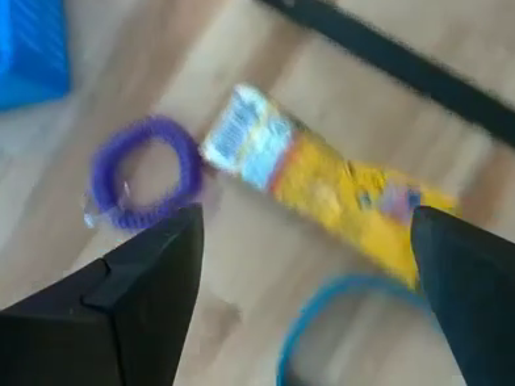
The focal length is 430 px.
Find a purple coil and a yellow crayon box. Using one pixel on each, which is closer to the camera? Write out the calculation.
Purple coil: pixel (155, 128), depth ≈ 19.2 cm
Yellow crayon box: pixel (360, 197), depth ≈ 15.7 cm
Compare the depths: 15.7 < 19.2
Answer: yellow crayon box
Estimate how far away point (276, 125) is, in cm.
16.5
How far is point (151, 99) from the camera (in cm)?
19.8
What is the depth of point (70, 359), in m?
0.049
